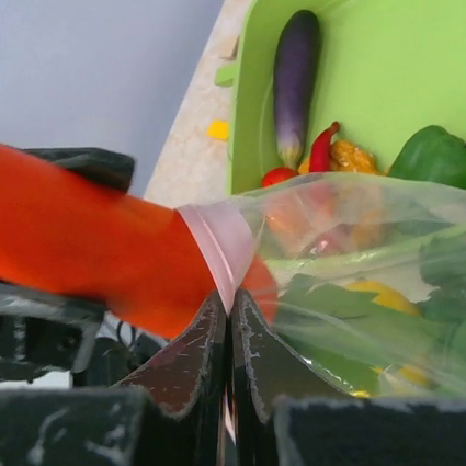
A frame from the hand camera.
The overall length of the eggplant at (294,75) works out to 7 in.
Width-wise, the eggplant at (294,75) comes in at 2 in.
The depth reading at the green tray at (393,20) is 20 in.
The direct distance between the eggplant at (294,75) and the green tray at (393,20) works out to 5 in.
